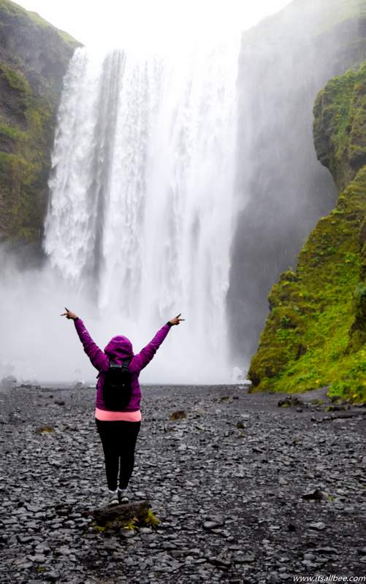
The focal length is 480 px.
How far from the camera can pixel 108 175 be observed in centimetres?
4797

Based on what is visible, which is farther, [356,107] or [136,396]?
[356,107]

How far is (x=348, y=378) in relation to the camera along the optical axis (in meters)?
17.0

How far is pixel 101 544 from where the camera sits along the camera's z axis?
497 cm

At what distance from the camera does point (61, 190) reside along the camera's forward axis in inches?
1927

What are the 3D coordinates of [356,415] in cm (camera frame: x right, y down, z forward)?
(468, 331, 1305)

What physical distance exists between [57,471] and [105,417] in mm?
3564

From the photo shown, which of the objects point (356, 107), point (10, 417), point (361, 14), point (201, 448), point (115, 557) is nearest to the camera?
point (115, 557)

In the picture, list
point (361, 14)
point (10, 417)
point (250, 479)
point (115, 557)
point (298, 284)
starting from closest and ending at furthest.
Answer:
point (115, 557) < point (250, 479) < point (10, 417) < point (298, 284) < point (361, 14)

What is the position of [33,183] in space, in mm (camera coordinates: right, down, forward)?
(-15036, -10892, 48656)

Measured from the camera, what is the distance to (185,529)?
553cm

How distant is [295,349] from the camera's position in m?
23.0

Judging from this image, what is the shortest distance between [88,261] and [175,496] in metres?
40.7

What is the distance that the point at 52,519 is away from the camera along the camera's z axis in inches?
226

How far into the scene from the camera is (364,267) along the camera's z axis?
2039 centimetres

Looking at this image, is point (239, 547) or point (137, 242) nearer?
point (239, 547)

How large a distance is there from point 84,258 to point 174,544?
139 ft

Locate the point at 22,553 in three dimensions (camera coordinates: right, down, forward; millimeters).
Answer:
(-1578, 2571, 4758)

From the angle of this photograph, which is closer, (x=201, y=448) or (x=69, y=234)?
(x=201, y=448)

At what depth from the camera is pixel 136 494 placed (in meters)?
6.83

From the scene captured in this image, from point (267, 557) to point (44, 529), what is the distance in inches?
96.5

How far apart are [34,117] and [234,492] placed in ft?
165

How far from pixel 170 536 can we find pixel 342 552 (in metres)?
1.80
